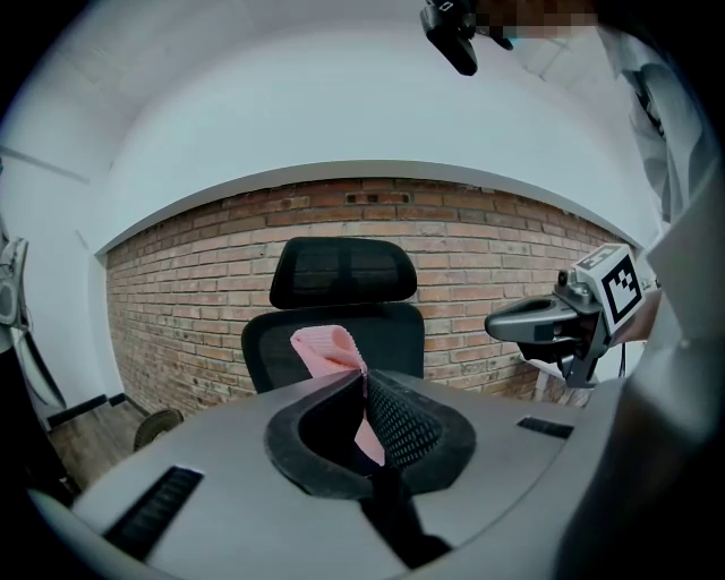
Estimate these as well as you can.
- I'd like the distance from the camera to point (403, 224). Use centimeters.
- about 57.5cm
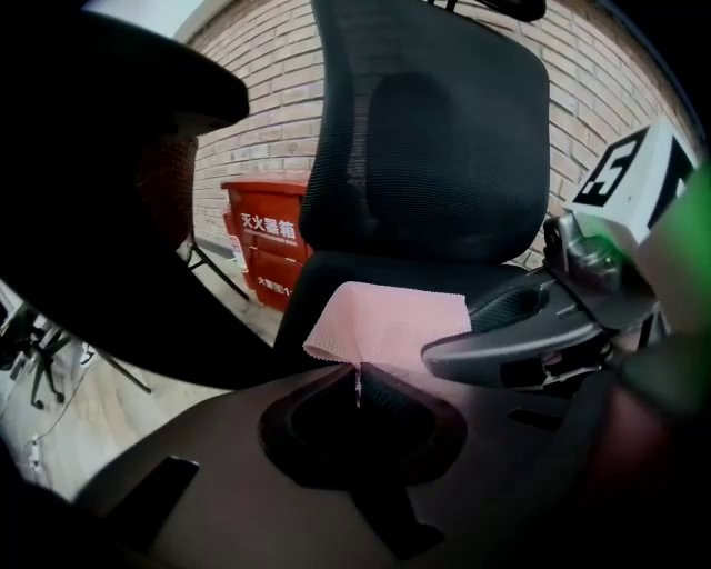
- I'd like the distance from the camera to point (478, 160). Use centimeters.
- about 18.4cm
